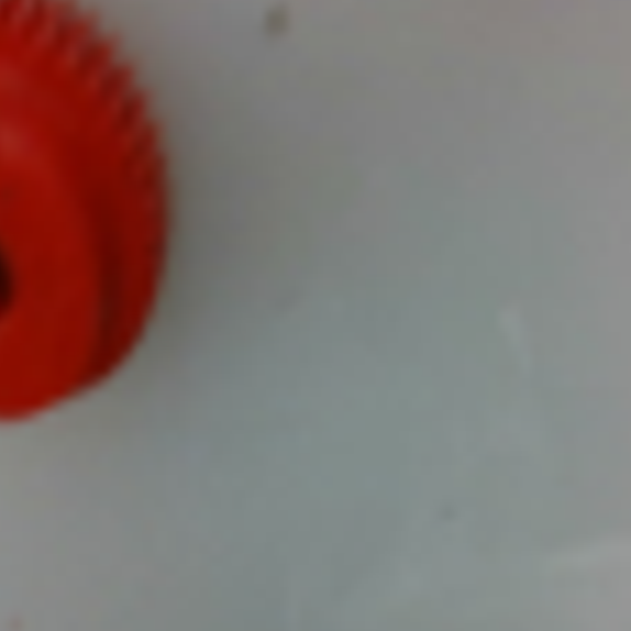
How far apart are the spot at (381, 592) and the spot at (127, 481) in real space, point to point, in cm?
approximately 10cm
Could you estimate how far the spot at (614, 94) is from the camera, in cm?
approximately 22cm
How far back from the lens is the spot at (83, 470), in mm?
approximately 283mm
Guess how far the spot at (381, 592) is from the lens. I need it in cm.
approximately 28cm
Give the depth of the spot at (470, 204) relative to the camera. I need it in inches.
approximately 9in
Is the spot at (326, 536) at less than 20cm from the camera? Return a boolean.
false
